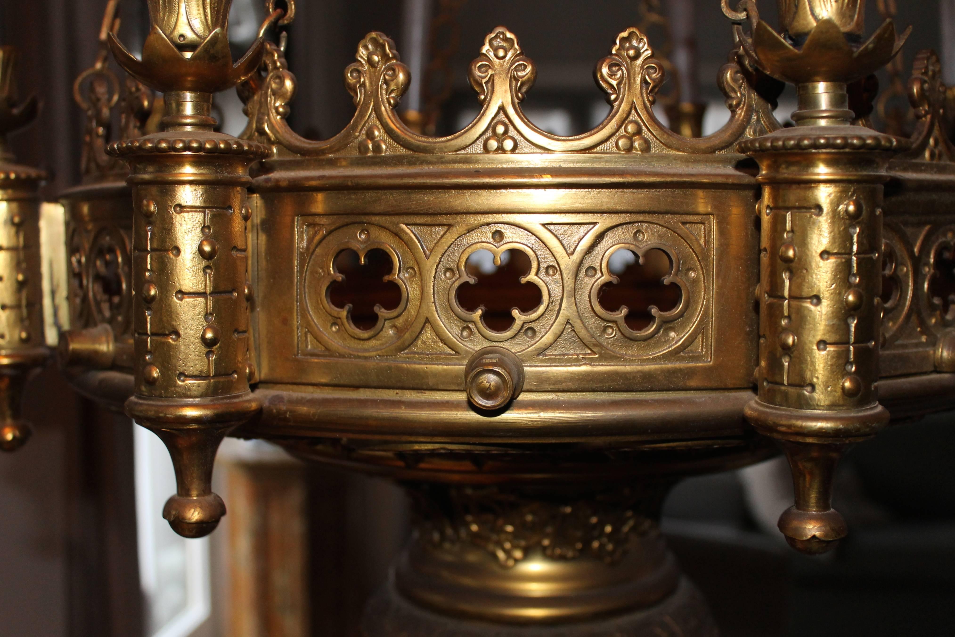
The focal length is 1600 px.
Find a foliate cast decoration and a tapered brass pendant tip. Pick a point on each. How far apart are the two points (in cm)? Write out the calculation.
Foliate cast decoration: at (499, 103), depth ≈ 45.5 cm
Tapered brass pendant tip: at (813, 529), depth ≈ 44.0 cm
Difference across the image ≈ 14.6 cm
Depth difference = 45.5 - 44.0 = 1.5 cm
Straight-line distance = sqrt(difference across the image^2 + depth difference^2) = sqrt(14.6^2 + 1.5^2) = 14.7 cm
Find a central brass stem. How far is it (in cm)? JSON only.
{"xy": [823, 105], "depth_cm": 43.6}
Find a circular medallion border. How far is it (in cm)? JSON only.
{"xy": [663, 322], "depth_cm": 45.3}
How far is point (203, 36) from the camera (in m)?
0.444
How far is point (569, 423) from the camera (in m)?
0.437
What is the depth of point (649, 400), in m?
0.445
